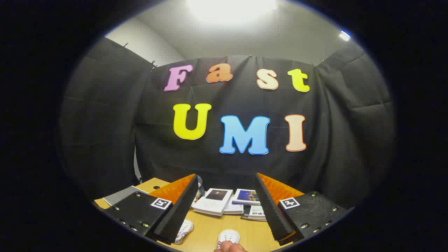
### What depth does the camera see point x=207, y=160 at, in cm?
about 77.3 centimetres

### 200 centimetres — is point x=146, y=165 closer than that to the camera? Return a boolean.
true

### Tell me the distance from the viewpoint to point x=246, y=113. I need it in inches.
about 30.0 inches

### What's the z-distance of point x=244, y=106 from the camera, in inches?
about 30.4 inches

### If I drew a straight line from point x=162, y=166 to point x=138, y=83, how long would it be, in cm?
about 112.4 centimetres

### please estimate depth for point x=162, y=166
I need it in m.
about 0.830 metres

